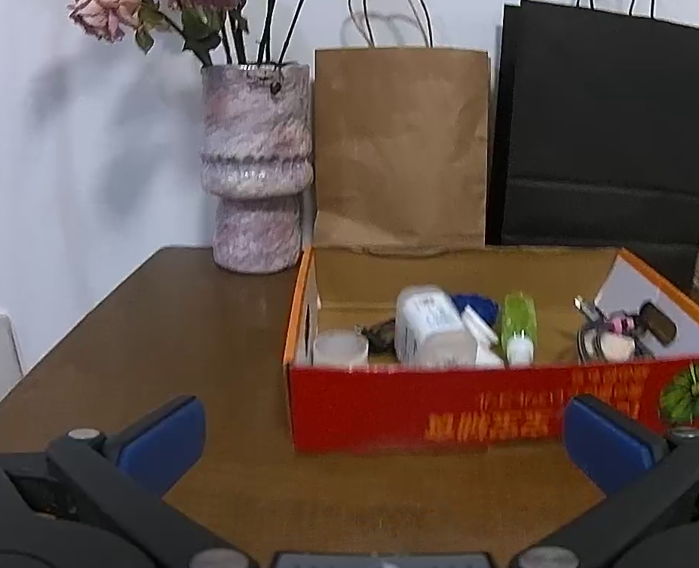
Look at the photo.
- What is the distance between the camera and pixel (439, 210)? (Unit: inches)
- About 25.2 in.
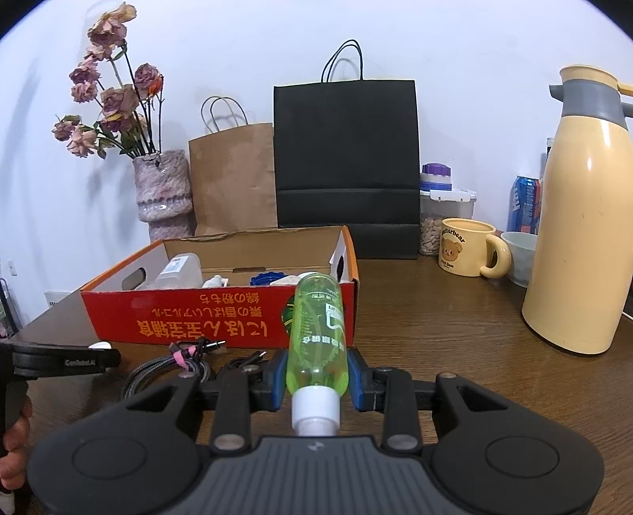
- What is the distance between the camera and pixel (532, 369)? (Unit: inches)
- About 8.7 in.
